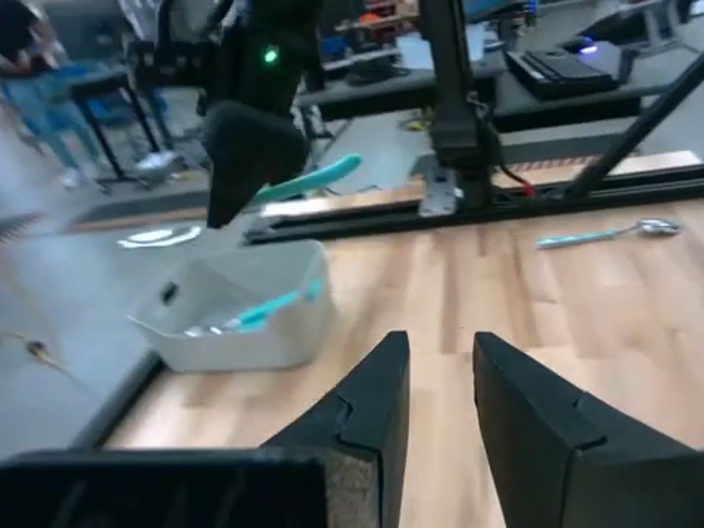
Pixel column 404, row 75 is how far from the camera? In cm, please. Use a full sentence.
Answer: The distance from the camera to pixel column 404, row 75 is 102.8 centimetres.
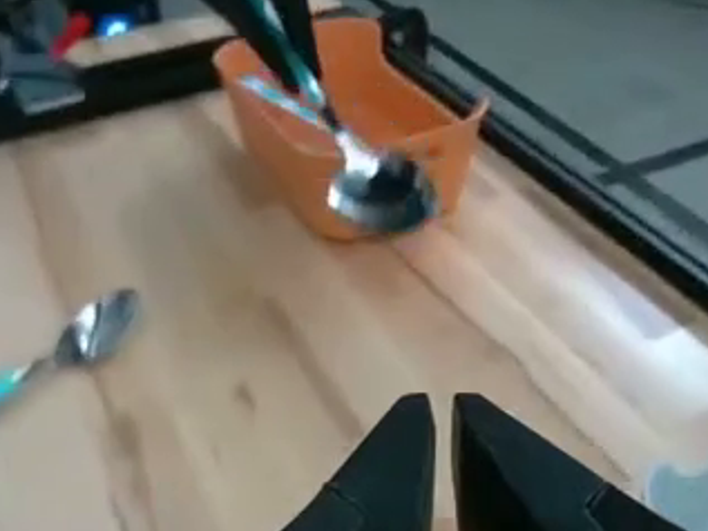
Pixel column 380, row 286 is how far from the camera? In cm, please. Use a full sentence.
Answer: The distance from the camera to pixel column 380, row 286 is 47.2 centimetres.
